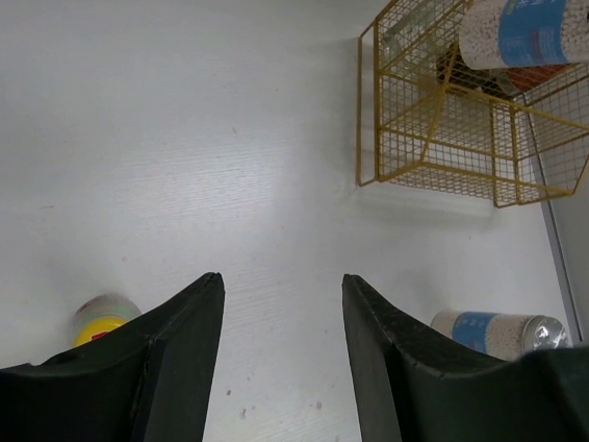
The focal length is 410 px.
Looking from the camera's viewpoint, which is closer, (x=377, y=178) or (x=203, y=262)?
(x=203, y=262)

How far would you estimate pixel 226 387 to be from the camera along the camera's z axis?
1.383ft

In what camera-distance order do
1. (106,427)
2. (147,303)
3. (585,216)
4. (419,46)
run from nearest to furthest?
1. (106,427)
2. (147,303)
3. (419,46)
4. (585,216)

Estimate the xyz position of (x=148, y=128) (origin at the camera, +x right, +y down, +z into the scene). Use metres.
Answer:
(-0.153, -0.096, 0.430)

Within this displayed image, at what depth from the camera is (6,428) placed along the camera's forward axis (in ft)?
0.143

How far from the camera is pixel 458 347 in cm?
7.9

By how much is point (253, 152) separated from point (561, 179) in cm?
55.9

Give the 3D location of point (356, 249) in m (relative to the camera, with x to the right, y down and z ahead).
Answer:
(0.078, 0.036, 0.511)

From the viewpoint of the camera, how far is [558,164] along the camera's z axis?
0.700 meters

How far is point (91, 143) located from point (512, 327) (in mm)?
479

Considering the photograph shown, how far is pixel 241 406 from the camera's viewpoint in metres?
0.425

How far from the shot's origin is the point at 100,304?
14.82 inches

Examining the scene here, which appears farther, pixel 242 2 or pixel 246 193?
pixel 242 2

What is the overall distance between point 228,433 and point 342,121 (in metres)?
0.391

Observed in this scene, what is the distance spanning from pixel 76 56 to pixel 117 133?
0.085m

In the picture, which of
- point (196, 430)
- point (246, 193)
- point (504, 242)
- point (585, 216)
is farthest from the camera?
point (585, 216)

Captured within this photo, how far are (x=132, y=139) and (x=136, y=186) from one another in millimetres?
49

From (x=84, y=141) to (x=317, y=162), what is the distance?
0.845 ft

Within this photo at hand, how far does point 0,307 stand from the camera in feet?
1.165

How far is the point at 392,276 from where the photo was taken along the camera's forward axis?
0.527 m

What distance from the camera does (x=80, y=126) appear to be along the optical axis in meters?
0.404

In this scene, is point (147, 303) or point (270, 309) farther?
point (270, 309)

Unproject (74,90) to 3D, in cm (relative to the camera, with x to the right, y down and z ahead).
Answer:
(-21.8, -12.9, 40.7)
